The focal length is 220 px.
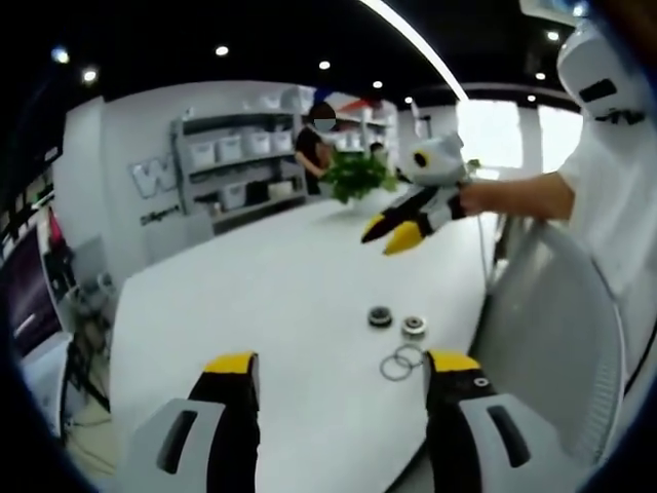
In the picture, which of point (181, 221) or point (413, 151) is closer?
point (413, 151)

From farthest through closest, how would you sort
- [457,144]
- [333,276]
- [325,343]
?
[333,276], [325,343], [457,144]

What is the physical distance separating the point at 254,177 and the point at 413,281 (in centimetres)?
273.7

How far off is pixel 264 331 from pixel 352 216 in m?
0.77

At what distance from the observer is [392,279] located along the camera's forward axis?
484 mm

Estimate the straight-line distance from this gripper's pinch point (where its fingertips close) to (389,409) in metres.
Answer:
0.18

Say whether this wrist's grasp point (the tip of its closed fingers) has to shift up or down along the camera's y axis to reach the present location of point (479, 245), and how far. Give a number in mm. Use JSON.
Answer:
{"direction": "up", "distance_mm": 78}

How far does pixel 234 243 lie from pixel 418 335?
0.85m

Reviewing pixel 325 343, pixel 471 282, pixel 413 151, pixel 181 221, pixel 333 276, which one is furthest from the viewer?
pixel 181 221

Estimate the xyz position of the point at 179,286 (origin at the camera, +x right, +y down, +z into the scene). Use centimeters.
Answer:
(-51.9, 11.2, 58.1)

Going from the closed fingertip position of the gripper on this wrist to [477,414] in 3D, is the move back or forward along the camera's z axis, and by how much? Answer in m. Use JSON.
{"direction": "back", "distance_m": 0.072}

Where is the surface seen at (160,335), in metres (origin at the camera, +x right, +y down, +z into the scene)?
(-0.410, 0.194, 0.359)

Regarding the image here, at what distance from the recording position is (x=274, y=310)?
43.2 centimetres

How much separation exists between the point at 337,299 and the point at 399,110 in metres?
5.63

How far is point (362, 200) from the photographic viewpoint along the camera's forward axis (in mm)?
989

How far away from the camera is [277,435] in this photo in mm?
187

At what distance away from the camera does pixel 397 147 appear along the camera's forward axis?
447.0 centimetres

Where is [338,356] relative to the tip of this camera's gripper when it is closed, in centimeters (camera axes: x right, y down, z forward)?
(0.0, 10.1, 19.0)

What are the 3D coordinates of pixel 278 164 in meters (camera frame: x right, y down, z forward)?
(-0.809, -1.236, 2.839)

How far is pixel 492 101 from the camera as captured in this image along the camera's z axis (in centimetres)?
298.3

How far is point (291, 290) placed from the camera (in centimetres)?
50.2

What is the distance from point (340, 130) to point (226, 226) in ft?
7.97

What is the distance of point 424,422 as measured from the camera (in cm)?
18.2

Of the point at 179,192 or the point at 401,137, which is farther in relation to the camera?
the point at 401,137

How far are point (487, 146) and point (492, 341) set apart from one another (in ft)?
16.86

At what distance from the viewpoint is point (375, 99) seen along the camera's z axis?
12.733 feet

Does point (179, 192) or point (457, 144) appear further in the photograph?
point (179, 192)
